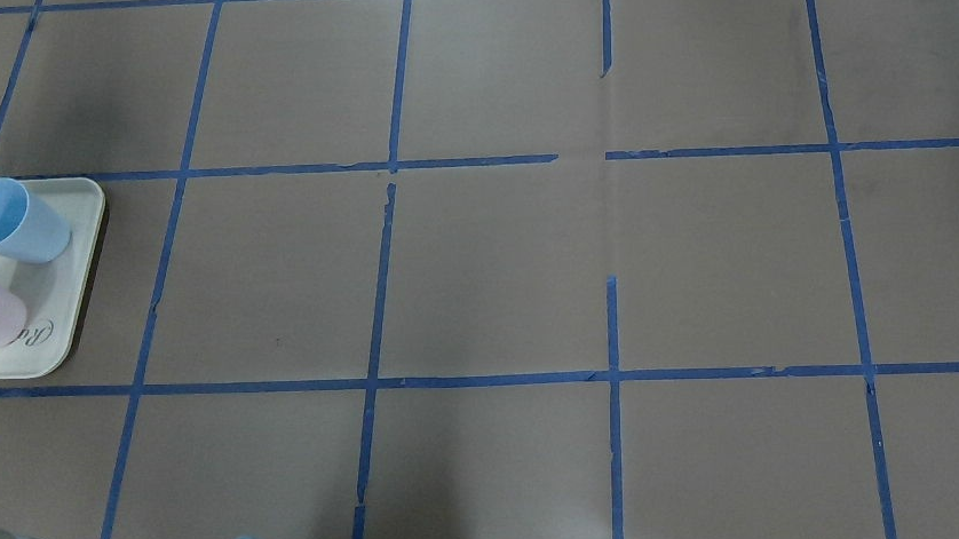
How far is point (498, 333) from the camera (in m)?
0.808
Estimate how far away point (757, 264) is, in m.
0.828
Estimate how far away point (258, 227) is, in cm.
87.3
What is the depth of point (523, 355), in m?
0.798
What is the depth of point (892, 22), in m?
0.941
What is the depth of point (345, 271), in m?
0.848
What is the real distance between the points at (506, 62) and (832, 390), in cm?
50.5
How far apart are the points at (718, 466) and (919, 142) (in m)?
0.407
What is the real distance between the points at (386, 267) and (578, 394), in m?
0.245
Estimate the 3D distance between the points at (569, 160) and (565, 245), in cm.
9.9
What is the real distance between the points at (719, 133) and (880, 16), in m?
0.249
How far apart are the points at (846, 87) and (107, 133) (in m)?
0.858
